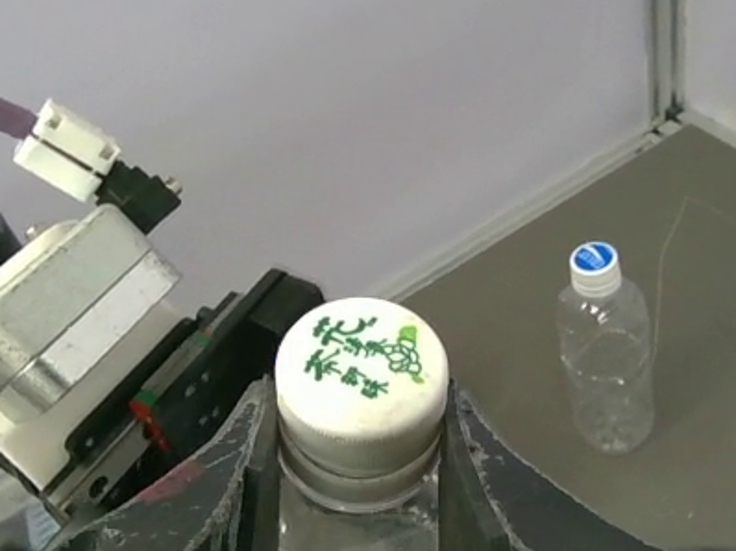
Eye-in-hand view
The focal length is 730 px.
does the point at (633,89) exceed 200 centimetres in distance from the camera no
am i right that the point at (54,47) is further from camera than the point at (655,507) yes
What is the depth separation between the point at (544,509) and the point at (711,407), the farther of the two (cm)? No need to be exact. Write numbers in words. fifty centimetres
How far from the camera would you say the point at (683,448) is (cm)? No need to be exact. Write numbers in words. fifty-seven centimetres
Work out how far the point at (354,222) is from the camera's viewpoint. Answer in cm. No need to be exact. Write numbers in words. seventy-nine centimetres
